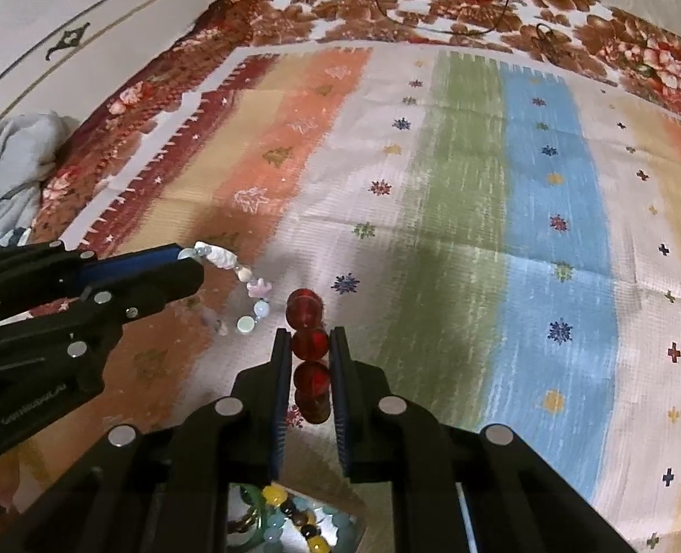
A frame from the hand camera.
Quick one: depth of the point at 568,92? 40.9 centimetres, roughly.
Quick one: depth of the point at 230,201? 36.9 centimetres, roughly.
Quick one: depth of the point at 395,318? 27.3 centimetres, roughly.
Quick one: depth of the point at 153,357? 27.1 centimetres, roughly.
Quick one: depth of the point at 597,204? 29.9 centimetres, roughly.
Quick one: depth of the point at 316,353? 11.9 centimetres, roughly.
